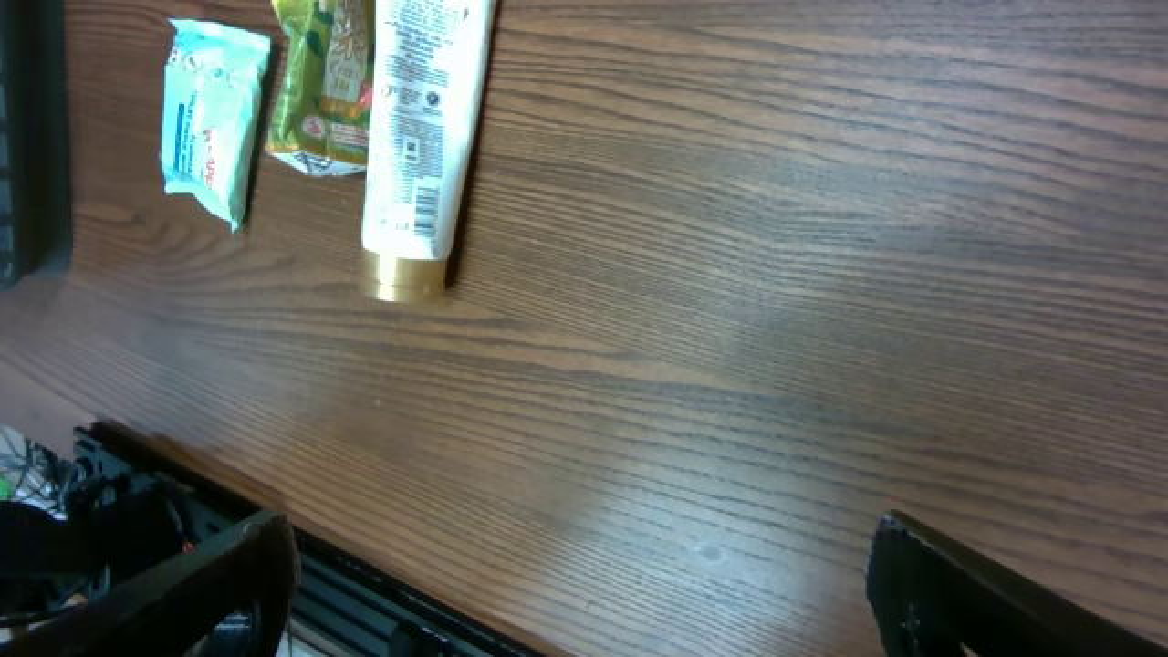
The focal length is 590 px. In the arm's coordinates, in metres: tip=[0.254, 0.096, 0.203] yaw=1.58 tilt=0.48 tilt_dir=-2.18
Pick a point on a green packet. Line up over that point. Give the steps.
Green packet: at (318, 135)
Where the gripper would land: (753, 335)
Gap right in the image ≈ -0.237 m
Gap up in the image ≈ 0.102 m
Image right, in the arm's axes = (cos(yaw), sin(yaw)) = (cos(1.58), sin(1.58)) = (-0.009, 1.000)
Image up, in the arm's axes = (-sin(yaw), cos(yaw)) = (-1.000, -0.009)
Move = gap right * image right + gap up * image up = -0.237 * (-0.009, 1.000) + 0.102 * (-1.000, -0.009) = (-0.100, -0.238) m
Goal = tip + move = (0.254, 0.096) + (-0.100, -0.238) = (0.154, -0.142) m
Length of the move = sqrt((-0.100)^2 + (-0.238)^2) = 0.258 m
Lined up already (within 0.02 m)? 0.258 >= 0.02, so no
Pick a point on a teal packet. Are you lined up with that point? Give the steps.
Teal packet: at (216, 64)
Where the gripper would land: (753, 335)
Gap right in the image ≈ -0.350 m
Gap up in the image ≈ 0.158 m
Image right, in the arm's axes = (cos(yaw), sin(yaw)) = (cos(1.58), sin(1.58)) = (-0.009, 1.000)
Image up, in the arm's axes = (-sin(yaw), cos(yaw)) = (-1.000, -0.009)
Move = gap right * image right + gap up * image up = -0.350 * (-0.009, 1.000) + 0.158 * (-1.000, -0.009) = (-0.155, -0.351) m
Goal = tip + move = (0.254, 0.096) + (-0.155, -0.351) = (0.099, -0.255) m
Length of the move = sqrt((-0.155)^2 + (-0.351)^2) = 0.384 m
Lined up (within 0.02 m)? 0.384 >= 0.02, so no
